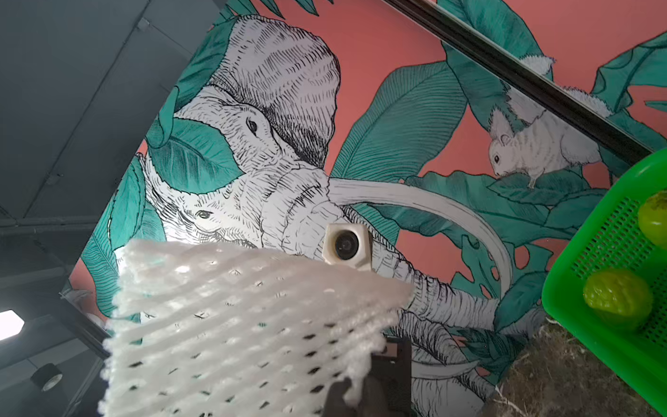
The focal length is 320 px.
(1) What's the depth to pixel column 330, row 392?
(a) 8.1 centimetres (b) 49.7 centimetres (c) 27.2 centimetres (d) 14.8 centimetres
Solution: (a) 8.1 centimetres
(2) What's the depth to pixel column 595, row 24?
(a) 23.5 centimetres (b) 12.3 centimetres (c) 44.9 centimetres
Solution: (c) 44.9 centimetres
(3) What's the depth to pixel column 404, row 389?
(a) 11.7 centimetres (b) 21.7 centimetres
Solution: (b) 21.7 centimetres
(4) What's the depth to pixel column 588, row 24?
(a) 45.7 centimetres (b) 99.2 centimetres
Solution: (a) 45.7 centimetres
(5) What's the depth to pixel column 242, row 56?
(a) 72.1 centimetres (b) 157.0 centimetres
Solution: (a) 72.1 centimetres
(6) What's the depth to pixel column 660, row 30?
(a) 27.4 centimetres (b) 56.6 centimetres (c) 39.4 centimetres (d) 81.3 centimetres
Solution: (c) 39.4 centimetres
